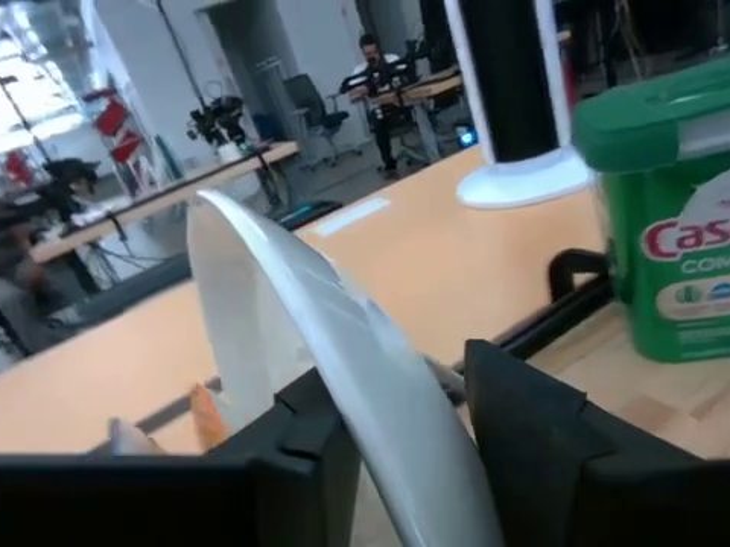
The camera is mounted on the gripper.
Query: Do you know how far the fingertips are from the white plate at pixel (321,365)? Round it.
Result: About 4 cm
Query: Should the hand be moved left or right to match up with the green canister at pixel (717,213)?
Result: Right
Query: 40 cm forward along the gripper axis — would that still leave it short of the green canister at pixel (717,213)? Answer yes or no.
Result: No
